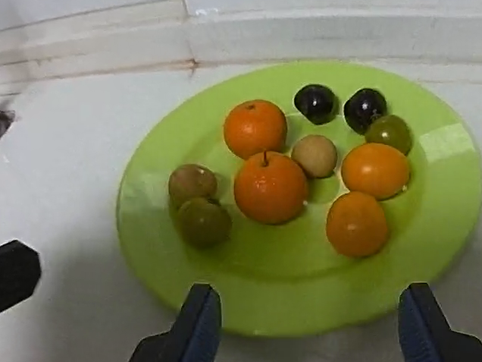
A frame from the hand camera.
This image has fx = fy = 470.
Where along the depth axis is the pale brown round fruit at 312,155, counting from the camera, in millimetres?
273 millimetres
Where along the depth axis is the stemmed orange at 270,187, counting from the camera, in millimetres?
247 millimetres
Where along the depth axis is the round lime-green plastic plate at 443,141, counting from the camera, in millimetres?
280 millimetres
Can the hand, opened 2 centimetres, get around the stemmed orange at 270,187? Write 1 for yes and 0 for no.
0
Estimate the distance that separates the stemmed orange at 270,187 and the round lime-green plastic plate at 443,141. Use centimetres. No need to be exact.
11 centimetres
